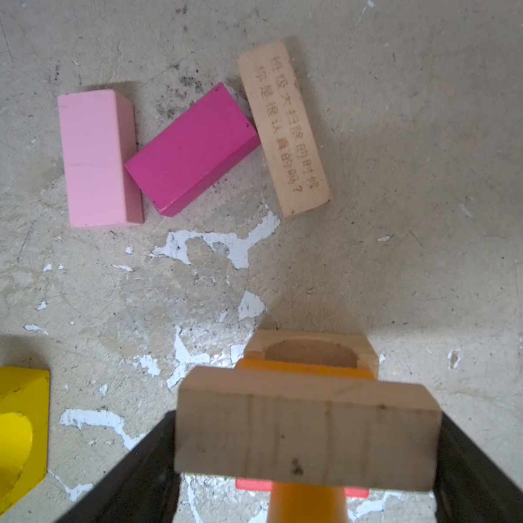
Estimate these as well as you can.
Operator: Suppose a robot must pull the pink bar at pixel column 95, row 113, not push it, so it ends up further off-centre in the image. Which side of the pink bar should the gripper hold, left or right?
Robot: Left
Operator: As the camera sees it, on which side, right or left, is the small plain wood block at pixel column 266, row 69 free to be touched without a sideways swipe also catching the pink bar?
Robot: Right
